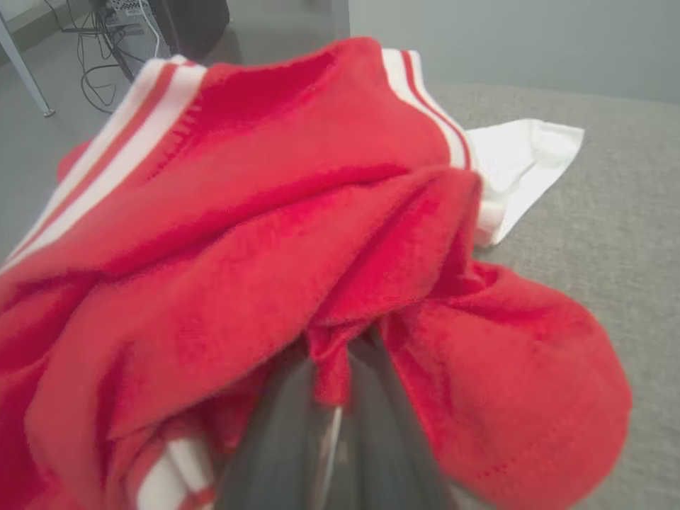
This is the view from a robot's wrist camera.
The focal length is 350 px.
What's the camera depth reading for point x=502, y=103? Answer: I'd estimate 222 millimeters.
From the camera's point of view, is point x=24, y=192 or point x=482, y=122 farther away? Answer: That's point x=24, y=192.
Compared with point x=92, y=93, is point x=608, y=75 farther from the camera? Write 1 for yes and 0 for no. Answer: 0
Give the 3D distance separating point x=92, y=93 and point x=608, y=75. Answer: That's roughly 1451 millimeters.
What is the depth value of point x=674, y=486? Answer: Approximately 85 millimeters.
